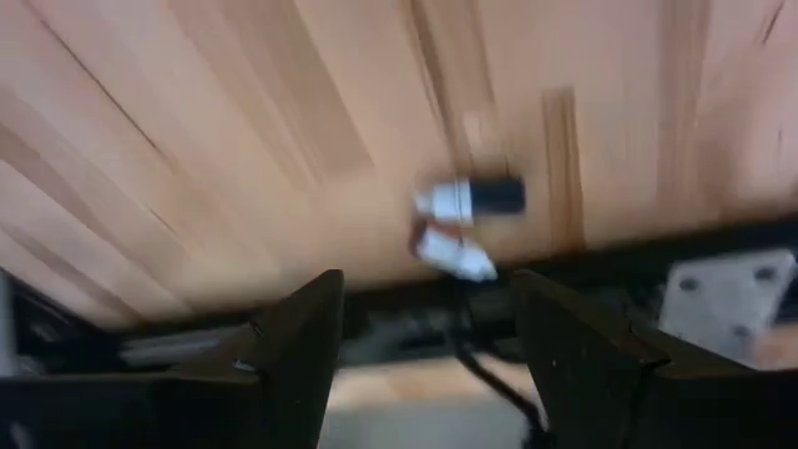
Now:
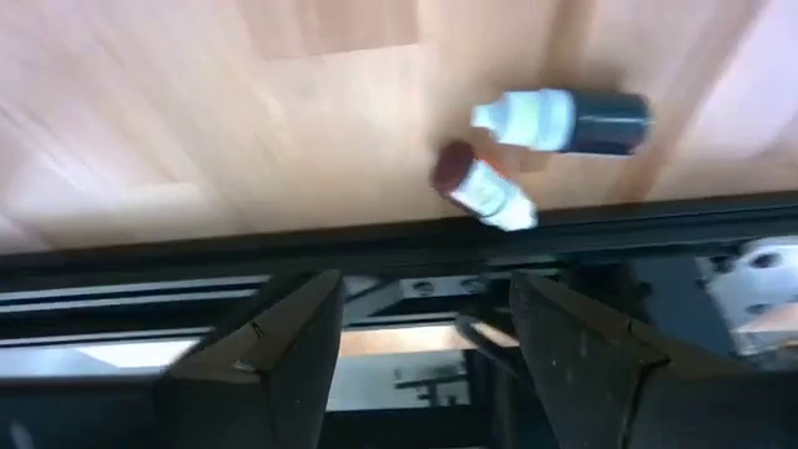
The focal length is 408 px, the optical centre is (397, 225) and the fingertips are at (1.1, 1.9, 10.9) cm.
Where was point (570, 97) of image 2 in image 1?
[469, 184]
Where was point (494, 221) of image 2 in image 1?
[464, 274]
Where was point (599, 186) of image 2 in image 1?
[540, 238]
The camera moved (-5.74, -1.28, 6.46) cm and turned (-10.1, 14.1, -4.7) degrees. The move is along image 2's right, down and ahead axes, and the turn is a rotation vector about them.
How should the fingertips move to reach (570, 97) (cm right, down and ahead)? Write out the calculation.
Same point in image 1: (469, 184)
Lens distortion: small
Without the rotation = (469, 184) rotated by (10.1, -14.1, 4.7) degrees = (375, 112)
Parallax in x = 375 - 570 = -195 px
Pixels from centre = 375 - 397 = -22 px
Depth = (focal length * move right - pixels from centre * move ahead) / parallax = (408 * (-5.74) - (-22) * 6.46) / (-195) = (-2341.92 - (-142.12)) / (-195) = -2199.8 / (-195) = 11.3 cm
Right of the camera = (x - centre x) * depth / focal length = (570 - 397) * 11.3 / 408 = 4.8 cm
Down from the camera = (y - centre y) * depth / focal length = (97 - 225) * 11.3 / 408 = -3.5 cm
From the fingertips = (right, down, depth) - fingertips = (4.8, -3.5, 11.3) - (1.1, 1.9, 10.9) = (3.7, -5.4, 0.4) cm
Between the fingers? no
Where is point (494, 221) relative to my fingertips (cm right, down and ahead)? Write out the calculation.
Same point in image 1: (464, 274)
Lens distortion: small
Without the rotation = (464, 274) rotated by (10.1, -14.1, 4.7) degrees = (361, 203)
Parallax in x = 361 - 494 = -133 px
Pixels from centre = 361 - 397 = -36 px
Depth = (focal length * move right - pixels from centre * move ahead) / parallax = (408 * (-5.74) - (-36) * 6.46) / (-133) = (-2341.92 - (-232.56)) / (-133) = -2109.36 / (-133) = 15.9 cm
Right of the camera = (x - centre x) * depth / focal length = (494 - 397) * 15.9 / 408 = 3.8 cm
Down from the camera = (y - centre y) * depth / focal length = (221 - 225) * 15.9 / 408 = -0.2 cm
From the fingertips = (right, down, depth) - fingertips = (3.8, -0.2, 15.9) - (1.1, 1.9, 10.9) = (2.7, -2.1, 5.0) cm
Between the fingers? no
